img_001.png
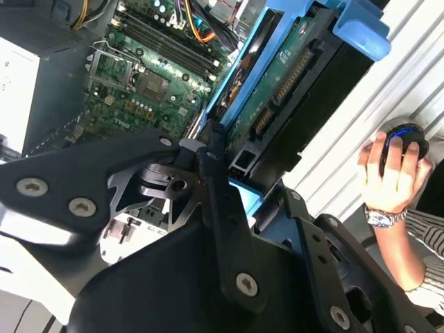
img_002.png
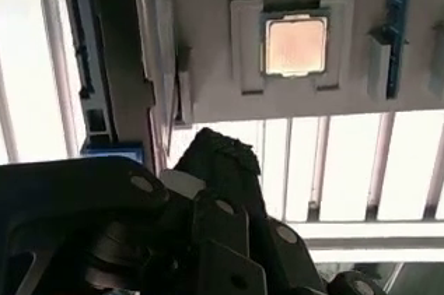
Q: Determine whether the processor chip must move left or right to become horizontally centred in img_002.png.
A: left
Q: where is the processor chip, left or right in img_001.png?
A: left
